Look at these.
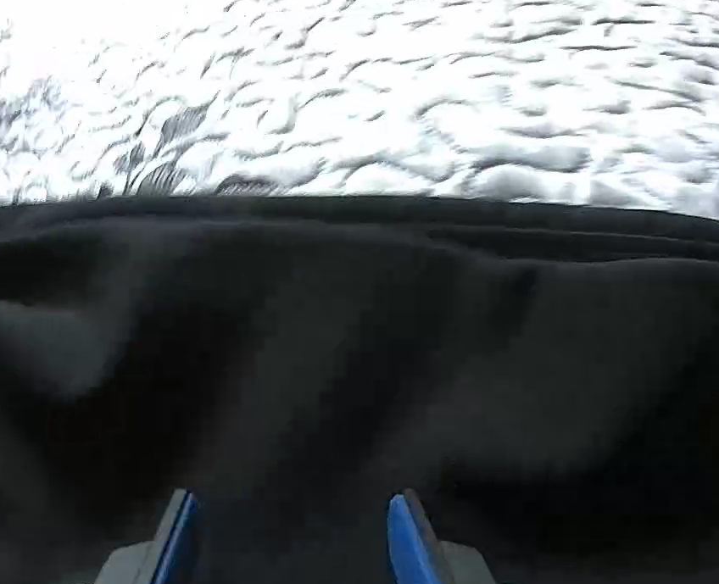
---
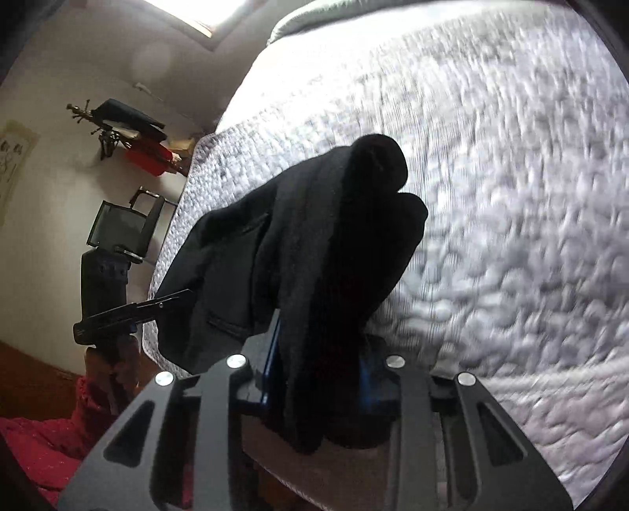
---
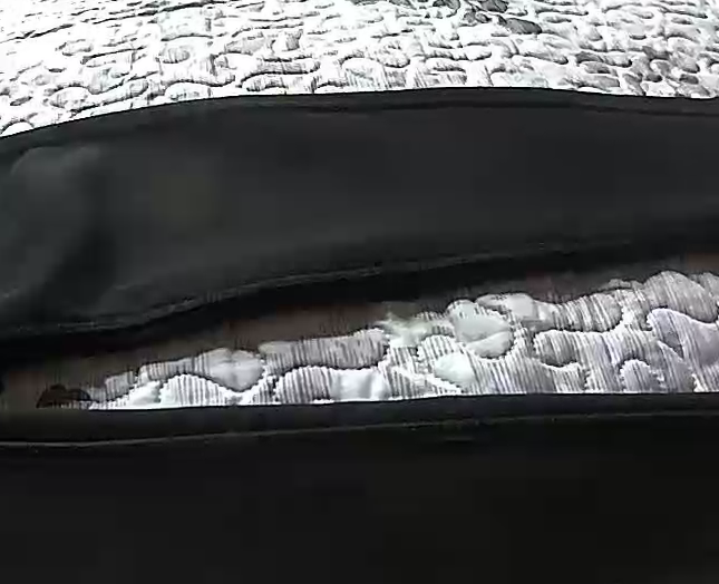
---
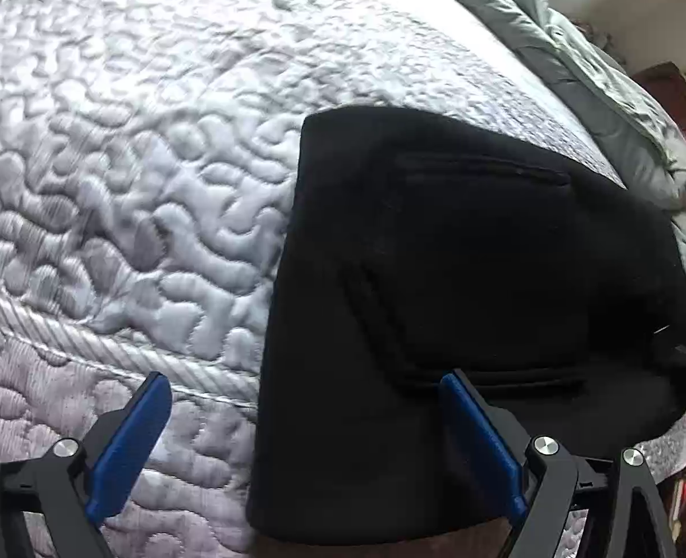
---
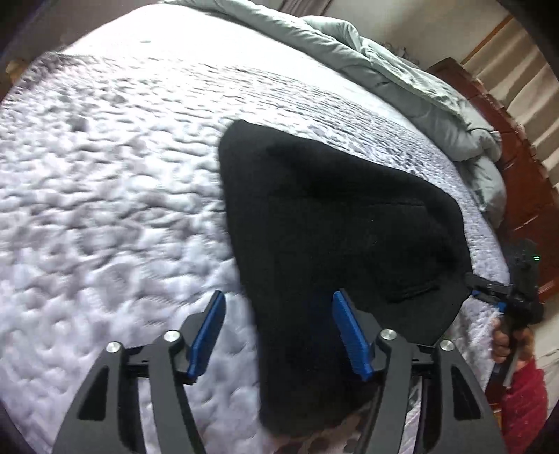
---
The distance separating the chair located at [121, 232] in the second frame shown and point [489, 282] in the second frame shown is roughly 226.3 cm.
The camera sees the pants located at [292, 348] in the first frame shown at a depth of 14.2 cm.
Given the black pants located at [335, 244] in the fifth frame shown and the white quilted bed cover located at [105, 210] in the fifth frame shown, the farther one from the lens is the black pants.
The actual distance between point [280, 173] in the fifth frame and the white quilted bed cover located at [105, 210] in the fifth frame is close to 14.3 cm.
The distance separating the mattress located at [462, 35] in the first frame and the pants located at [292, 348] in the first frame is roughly 17.0 cm.
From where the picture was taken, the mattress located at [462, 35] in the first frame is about 21.8 cm away.
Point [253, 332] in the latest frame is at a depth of 12.8 cm.
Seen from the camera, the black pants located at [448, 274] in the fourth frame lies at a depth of 12.5 cm.
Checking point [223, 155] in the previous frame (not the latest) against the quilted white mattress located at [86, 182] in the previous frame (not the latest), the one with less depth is the quilted white mattress located at [86, 182] in the previous frame (not the latest).
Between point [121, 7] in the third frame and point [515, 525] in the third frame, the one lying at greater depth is point [121, 7] in the third frame.
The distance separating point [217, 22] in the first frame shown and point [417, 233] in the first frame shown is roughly 20.3 cm.
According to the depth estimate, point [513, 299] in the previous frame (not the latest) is 12.8 cm from the camera.
